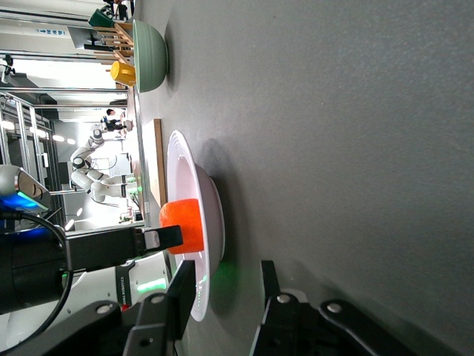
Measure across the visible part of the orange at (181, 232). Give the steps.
True size ≈ 5.9 cm
Edges: (177, 200), (185, 253)
Apparent size = √((185 − 177)² + (253 − 200)²) = 54 px
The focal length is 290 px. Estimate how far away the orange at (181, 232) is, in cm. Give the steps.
Distance from the camera = focal length × true size ÷ apparent size = 290 × 5.9 ÷ 54 = 31.7 cm
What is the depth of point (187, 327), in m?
0.603
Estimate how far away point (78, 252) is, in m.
0.262
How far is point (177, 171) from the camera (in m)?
0.389
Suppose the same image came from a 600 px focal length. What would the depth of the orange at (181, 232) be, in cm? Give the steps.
Distance from the camera = focal length × true size ÷ apparent size = 600 × 5.9 ÷ 54 = 65.6 cm
